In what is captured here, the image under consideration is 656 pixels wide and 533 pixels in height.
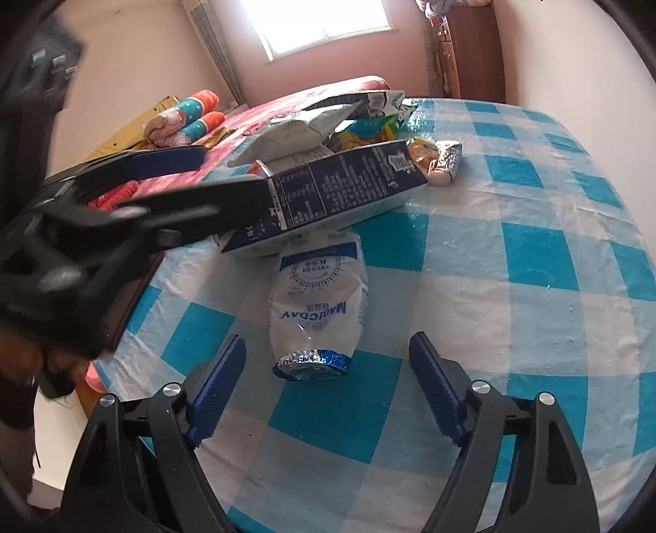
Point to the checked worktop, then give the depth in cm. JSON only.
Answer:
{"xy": [533, 246], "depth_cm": 13.5}

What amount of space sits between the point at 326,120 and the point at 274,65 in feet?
9.93

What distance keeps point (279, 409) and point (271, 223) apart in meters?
0.10

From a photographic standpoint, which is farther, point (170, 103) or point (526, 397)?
point (170, 103)

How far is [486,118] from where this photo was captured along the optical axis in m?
0.28

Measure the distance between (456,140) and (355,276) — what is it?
23.8 centimetres

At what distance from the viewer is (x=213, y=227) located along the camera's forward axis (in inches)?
2.87

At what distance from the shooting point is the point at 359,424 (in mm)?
105

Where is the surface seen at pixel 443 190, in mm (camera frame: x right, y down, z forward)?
(97, -69, 193)

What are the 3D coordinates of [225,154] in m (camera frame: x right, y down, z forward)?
(-0.421, -0.469, 0.871)

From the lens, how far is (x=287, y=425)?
112 millimetres

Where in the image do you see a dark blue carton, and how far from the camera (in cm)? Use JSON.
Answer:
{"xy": [340, 192], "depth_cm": 13.9}

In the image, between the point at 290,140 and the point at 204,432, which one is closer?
the point at 204,432

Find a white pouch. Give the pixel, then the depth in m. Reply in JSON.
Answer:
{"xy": [317, 303], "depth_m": 0.131}

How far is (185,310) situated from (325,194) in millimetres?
150

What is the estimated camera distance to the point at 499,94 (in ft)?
3.27

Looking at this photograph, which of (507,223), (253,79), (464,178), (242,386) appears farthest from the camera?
(253,79)

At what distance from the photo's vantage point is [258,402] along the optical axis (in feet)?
0.41

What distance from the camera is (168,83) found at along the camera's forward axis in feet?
5.79

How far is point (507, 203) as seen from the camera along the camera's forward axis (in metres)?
0.16
